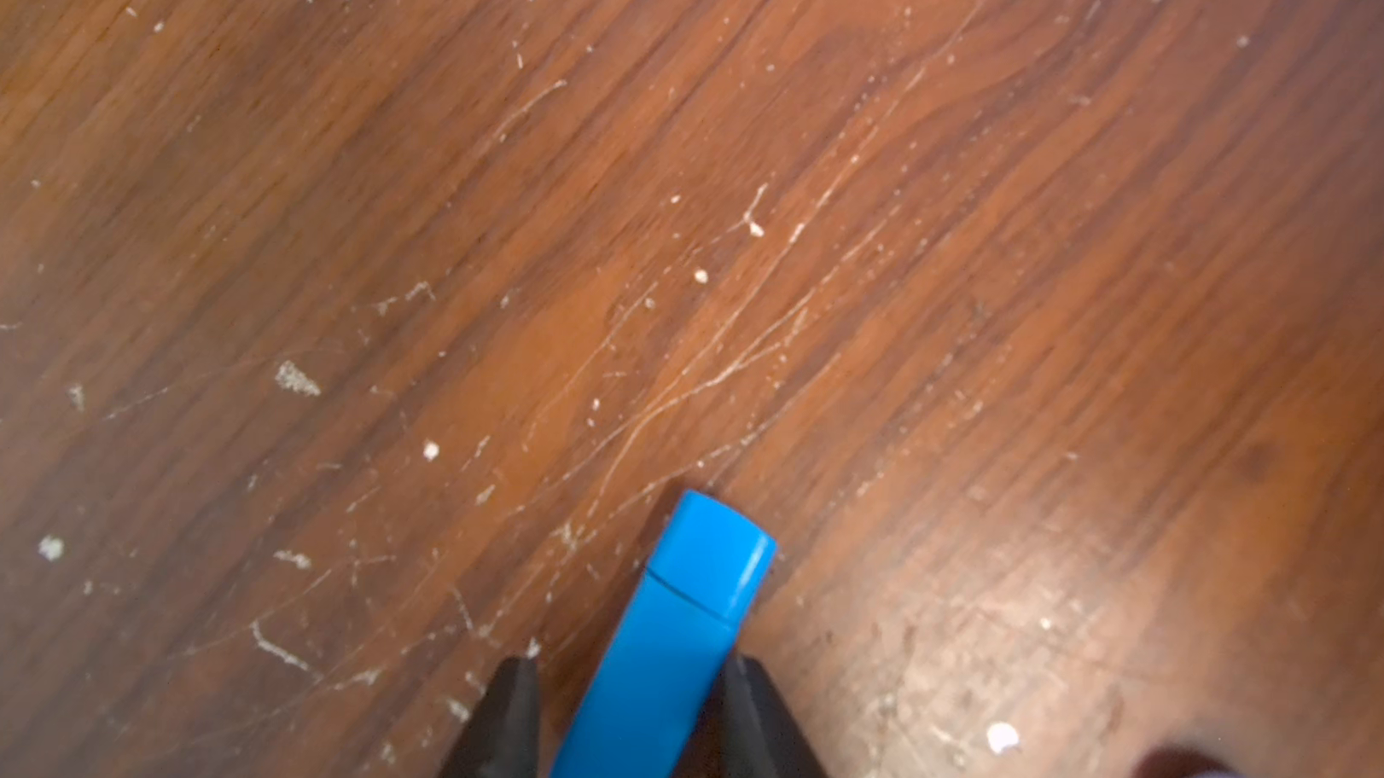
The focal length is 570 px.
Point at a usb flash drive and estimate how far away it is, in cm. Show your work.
Location: (685, 589)
Opposite edges: (611, 643), (710, 689)
Apparent size = √((710 − 611)² + (689 − 643)²) = 109 px
True size ≈ 1.7 cm
Distance = focal length × true size / apparent size = 570 × 1.7 / 109 = 8.9 cm
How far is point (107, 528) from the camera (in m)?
0.111
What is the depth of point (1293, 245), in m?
0.098
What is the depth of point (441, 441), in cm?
10.7
